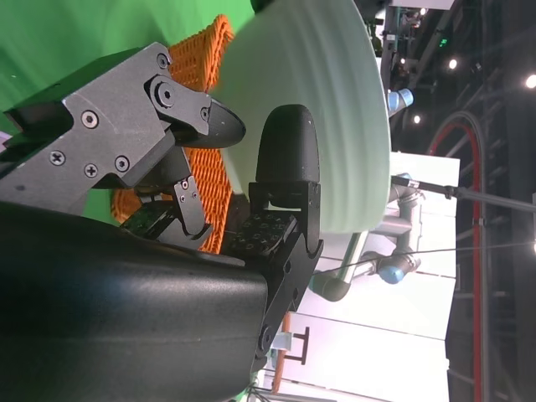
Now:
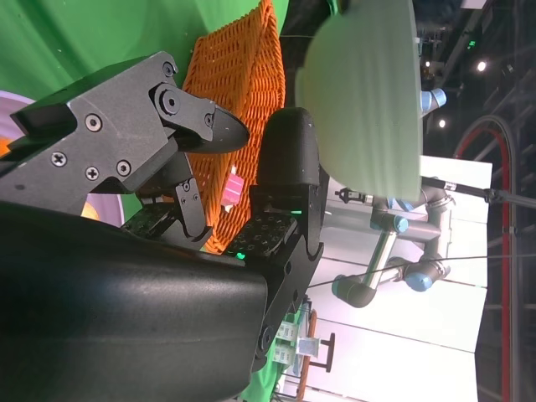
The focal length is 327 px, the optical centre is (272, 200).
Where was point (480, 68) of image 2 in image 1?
[451, 65]
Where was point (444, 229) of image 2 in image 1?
[414, 223]
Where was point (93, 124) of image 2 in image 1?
moved
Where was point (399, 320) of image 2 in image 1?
[373, 312]
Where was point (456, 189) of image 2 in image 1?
[419, 187]
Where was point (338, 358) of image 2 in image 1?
[314, 351]
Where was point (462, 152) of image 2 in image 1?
[436, 147]
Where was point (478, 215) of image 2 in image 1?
[447, 209]
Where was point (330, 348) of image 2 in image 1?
[305, 342]
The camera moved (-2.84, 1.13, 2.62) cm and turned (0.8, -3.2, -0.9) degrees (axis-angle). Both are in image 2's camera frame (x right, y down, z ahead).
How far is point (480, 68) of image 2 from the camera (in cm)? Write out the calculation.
Same point in image 1: (451, 65)
Lens distortion: small
With the camera's turn undone = (451, 65) rotated by (-0.8, 3.2, 0.9) degrees = (477, 69)
Shift in x = 477 - 480 = -3 px, too small to triangulate
Depth ≈ 479.6 cm
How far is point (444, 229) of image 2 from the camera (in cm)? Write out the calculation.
Same point in image 1: (414, 223)
Lens distortion: small
With the camera's turn undone = (414, 223) rotated by (-0.8, 3.2, 0.9) degrees = (436, 231)
Shift in x = 436 - 444 = -8 px, too small to triangulate
Depth ≈ 170.8 cm
